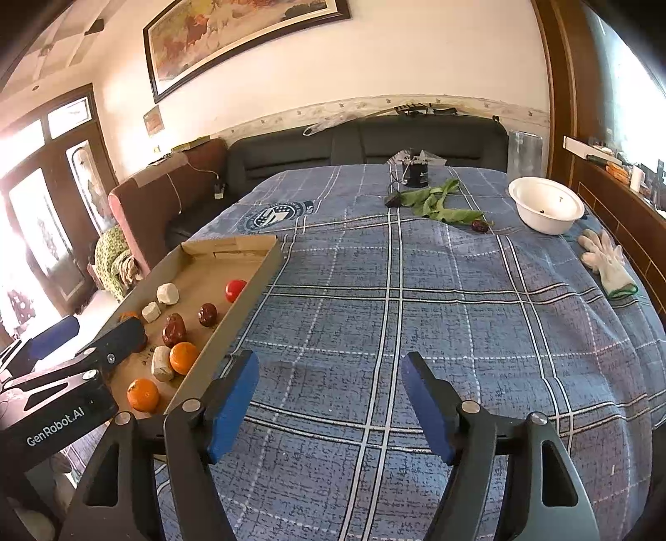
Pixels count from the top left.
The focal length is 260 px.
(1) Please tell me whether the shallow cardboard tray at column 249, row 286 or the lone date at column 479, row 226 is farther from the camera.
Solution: the lone date
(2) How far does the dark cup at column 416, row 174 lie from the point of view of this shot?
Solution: 0.484 m
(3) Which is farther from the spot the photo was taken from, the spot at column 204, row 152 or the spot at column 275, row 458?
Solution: the spot at column 204, row 152
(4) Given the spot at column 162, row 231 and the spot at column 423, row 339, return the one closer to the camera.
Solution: the spot at column 423, row 339
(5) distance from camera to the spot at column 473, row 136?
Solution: 0.995 m
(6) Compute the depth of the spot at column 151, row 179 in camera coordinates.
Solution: 1.173 m
